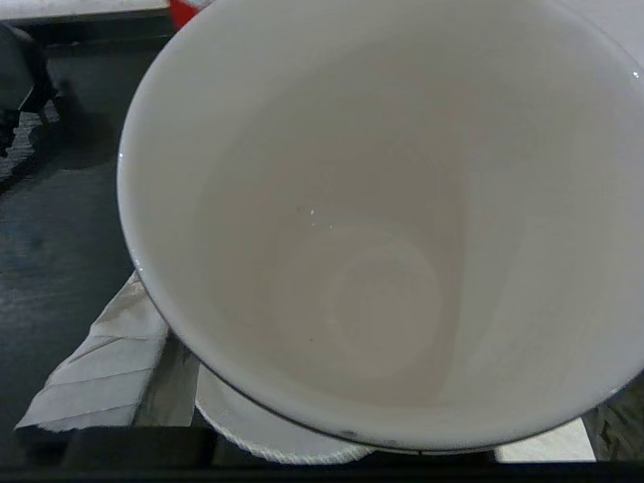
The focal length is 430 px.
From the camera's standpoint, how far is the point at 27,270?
195 millimetres

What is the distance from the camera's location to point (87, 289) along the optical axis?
194mm

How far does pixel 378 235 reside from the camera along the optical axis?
0.456ft

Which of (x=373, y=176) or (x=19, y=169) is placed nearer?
(x=373, y=176)

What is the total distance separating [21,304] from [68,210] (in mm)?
46

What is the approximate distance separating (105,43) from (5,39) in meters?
0.045

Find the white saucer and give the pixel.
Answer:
[257, 433]

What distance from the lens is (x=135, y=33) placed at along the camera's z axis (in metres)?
0.239

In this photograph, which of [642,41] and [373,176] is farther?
[642,41]

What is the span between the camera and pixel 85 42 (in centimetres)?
23.6

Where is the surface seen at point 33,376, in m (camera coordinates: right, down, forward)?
(-0.120, 0.056, 0.182)

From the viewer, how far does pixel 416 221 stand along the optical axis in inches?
5.31

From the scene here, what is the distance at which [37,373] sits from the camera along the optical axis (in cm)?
18.2

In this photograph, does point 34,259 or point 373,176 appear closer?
point 373,176

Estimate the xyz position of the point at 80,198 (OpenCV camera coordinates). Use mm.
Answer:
(-114, -20, 207)

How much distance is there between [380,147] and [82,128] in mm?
170

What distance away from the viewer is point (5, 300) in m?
0.191

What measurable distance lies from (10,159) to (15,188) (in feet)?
0.057
